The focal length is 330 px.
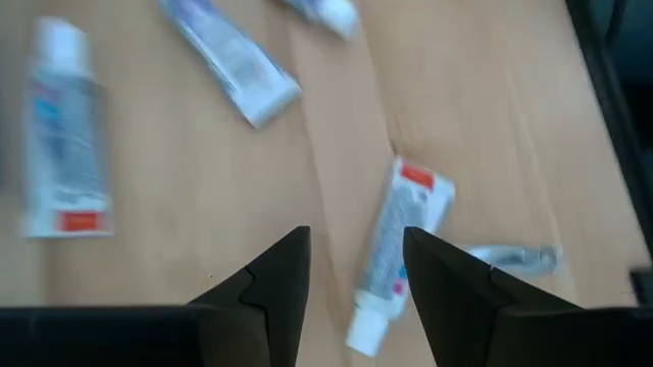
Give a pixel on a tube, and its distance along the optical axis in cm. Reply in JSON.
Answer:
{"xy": [393, 250], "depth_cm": 17.2}

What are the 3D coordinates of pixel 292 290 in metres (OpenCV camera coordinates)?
(-0.009, 0.025, 0.078)

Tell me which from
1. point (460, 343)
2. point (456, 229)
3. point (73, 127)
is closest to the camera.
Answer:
point (460, 343)

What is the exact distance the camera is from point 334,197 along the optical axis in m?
0.186

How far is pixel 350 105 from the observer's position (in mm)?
197

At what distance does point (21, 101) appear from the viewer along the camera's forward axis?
170mm

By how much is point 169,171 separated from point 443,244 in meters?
0.146

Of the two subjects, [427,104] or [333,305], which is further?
[427,104]

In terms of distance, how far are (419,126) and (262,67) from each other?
99 millimetres

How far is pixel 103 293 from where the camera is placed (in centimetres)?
16.0

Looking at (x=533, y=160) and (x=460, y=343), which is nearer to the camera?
(x=460, y=343)

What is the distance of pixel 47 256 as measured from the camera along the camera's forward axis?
0.159m

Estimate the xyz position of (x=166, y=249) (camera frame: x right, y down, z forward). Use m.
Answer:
(-0.083, 0.032, 0.168)

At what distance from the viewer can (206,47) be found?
172 millimetres

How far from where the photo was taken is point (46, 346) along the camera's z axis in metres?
0.036

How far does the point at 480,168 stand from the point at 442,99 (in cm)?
4.9

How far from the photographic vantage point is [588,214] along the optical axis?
0.208m

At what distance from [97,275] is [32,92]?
0.103 m
